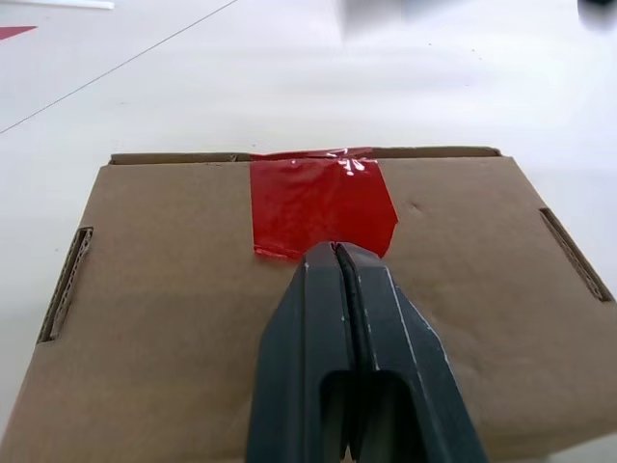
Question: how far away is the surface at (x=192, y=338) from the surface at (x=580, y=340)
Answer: Approx. 9.8 centimetres.

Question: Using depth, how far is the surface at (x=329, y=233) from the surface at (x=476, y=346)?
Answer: Approx. 5.0 centimetres.

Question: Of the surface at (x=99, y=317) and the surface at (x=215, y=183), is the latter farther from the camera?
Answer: Yes.

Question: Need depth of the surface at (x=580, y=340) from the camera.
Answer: Approx. 9.6 centimetres.

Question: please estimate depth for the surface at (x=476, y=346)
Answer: Approx. 9.5 centimetres.

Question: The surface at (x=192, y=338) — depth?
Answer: Approx. 9.3 centimetres.

